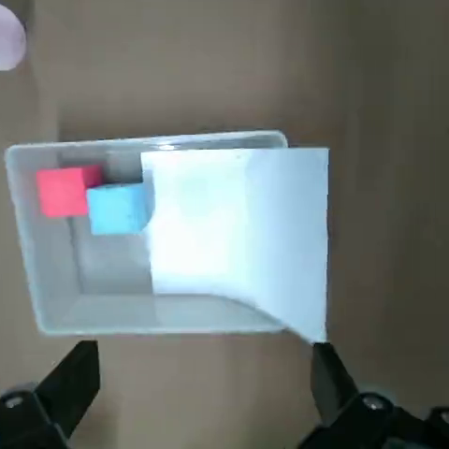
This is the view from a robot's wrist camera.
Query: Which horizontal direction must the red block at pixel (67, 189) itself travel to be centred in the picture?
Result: Right.
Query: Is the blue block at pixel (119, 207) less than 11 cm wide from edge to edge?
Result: Yes.
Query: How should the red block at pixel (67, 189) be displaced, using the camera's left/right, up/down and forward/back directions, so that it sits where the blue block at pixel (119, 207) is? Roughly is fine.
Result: 6 cm right / 2 cm down / 0 cm forward.
